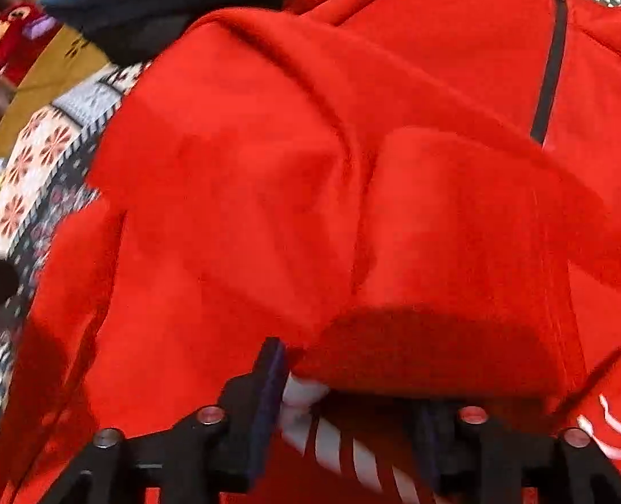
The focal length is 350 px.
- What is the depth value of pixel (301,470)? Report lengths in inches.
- It's 4.2 in away.
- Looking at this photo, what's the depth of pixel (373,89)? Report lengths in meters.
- Close to 0.151 m.
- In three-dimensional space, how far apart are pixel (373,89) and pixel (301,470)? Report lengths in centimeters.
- My estimate is 16.3 cm.
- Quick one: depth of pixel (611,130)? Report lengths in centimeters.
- Its depth is about 15.3 cm.
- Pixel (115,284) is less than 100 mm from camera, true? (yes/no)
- No
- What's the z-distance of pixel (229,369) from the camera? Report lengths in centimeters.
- Roughly 12.7 cm.
